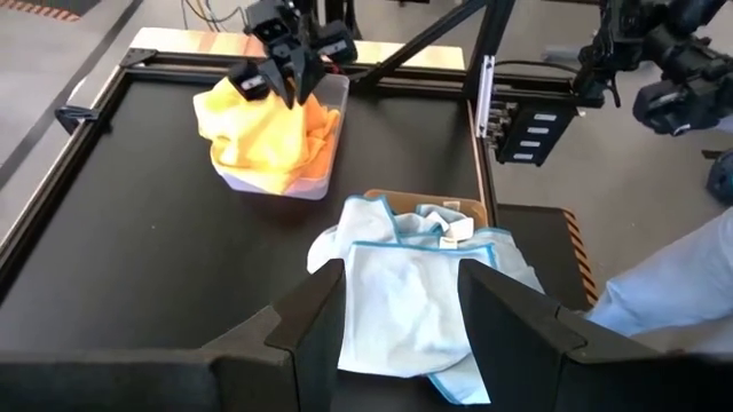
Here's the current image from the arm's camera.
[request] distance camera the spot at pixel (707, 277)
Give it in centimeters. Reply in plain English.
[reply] 74.8 cm, roughly.
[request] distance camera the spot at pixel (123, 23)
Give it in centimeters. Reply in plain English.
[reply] 232.8 cm, roughly.
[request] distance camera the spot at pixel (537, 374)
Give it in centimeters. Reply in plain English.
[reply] 6.5 cm, roughly.
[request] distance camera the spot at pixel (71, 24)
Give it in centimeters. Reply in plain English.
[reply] 230.0 cm, roughly.
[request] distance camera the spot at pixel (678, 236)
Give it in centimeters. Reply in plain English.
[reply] 169.8 cm, roughly.
